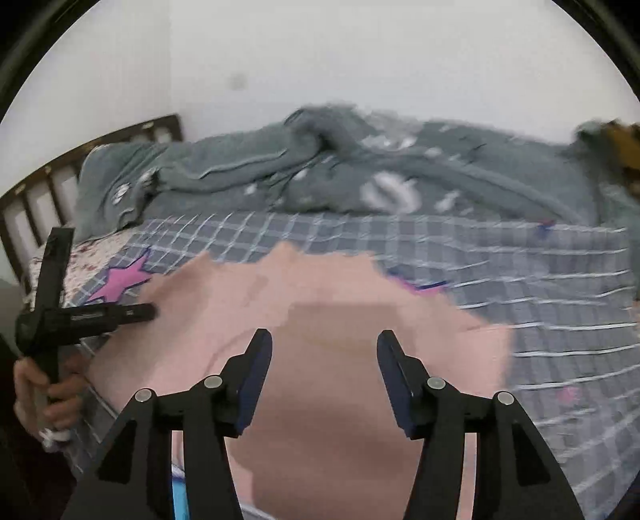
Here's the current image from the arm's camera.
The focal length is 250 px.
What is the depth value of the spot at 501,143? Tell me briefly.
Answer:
Roughly 373mm from the viewpoint.
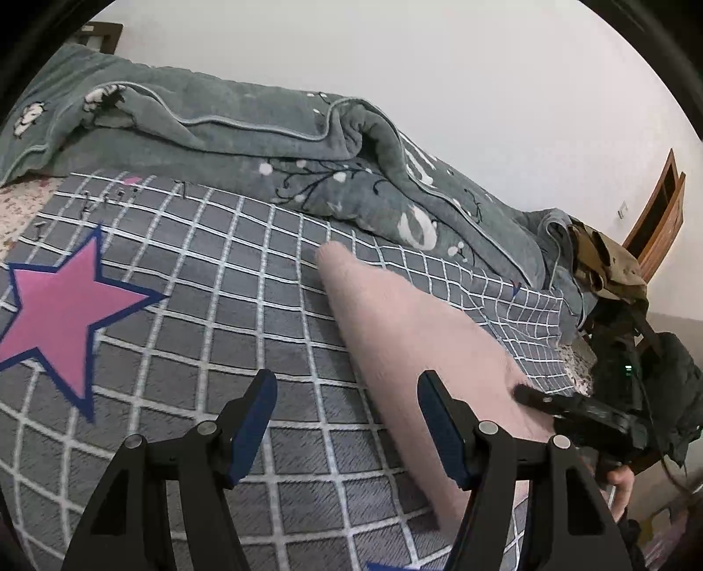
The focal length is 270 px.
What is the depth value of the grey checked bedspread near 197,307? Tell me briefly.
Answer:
Roughly 196mm from the viewpoint.
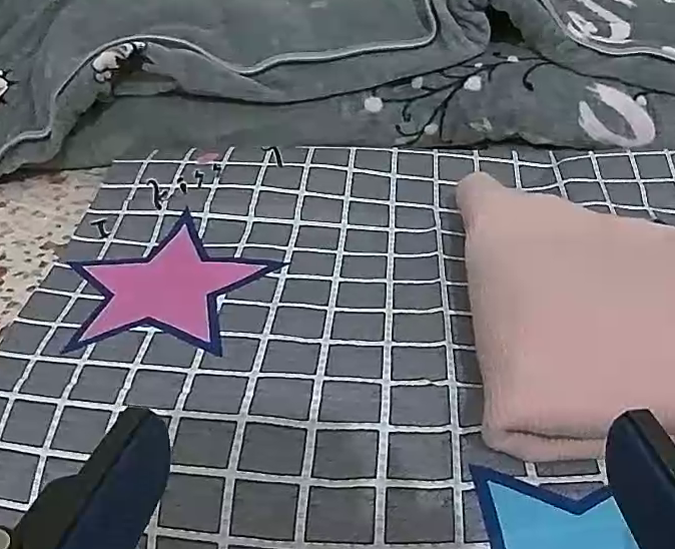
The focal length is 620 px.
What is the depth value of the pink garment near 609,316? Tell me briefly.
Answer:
Roughly 345mm from the viewpoint.
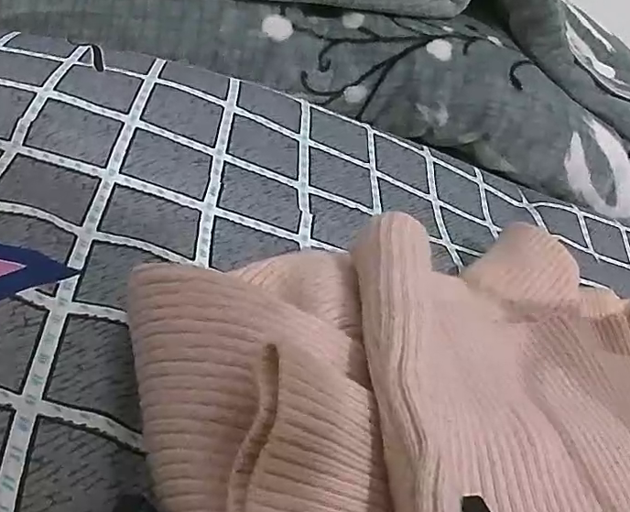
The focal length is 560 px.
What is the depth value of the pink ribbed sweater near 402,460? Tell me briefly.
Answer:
Roughly 104mm from the viewpoint.
